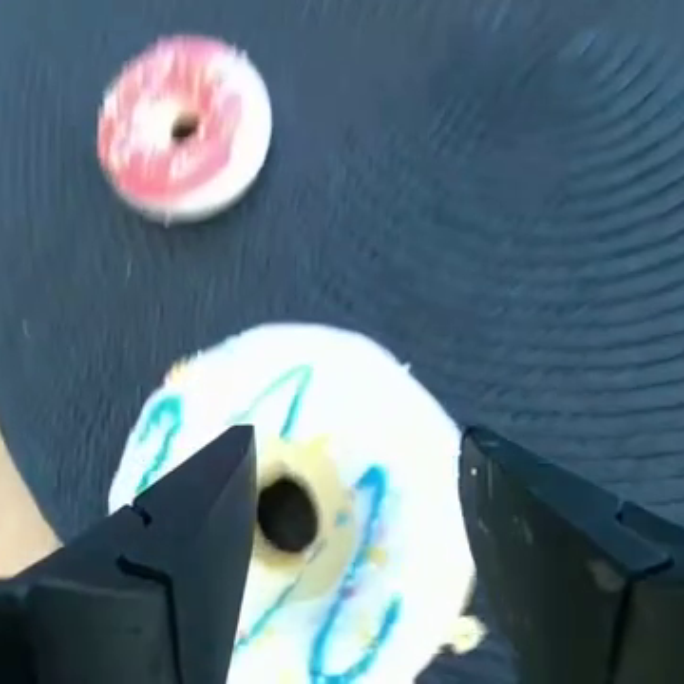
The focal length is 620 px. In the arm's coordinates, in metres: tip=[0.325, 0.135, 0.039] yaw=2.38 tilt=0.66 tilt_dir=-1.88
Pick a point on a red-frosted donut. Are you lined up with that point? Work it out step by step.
Red-frosted donut: pixel (185, 126)
Going straight down, the gripper lands at: (398, 456)
Offset right in the picture ~ -0.049 m
Offset up in the picture ~ 0.083 m
Picture right, in the arm's axes = (cos(yaw), sin(yaw)) = (cos(2.38), sin(2.38)) = (-0.724, 0.690)
Picture up, in the arm's axes = (-sin(yaw), cos(yaw)) = (-0.690, -0.724)
Move = offset right * picture right + offset up * picture up = -0.049 * (-0.724, 0.690) + 0.083 * (-0.690, -0.724) = (-0.022, -0.094) m
Target = tip + move = (0.325, 0.135) + (-0.022, -0.094) = (0.303, 0.041) m
Distance to move = sqrt((-0.022)**2 + (-0.094)**2) = 0.097 m
Lined up (within 0.02 m)? 0.097 >= 0.02, so no
